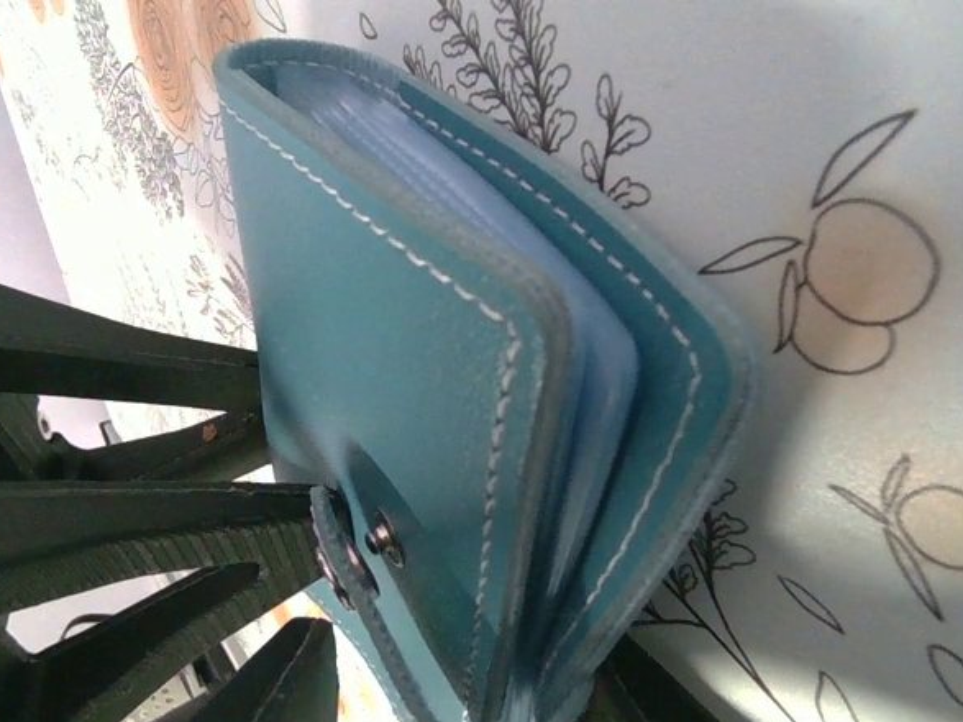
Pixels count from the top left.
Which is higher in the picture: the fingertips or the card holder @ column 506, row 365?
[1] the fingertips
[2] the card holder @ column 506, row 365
[2]
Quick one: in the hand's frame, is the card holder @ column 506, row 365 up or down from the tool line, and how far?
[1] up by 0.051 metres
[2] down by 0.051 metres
[1]
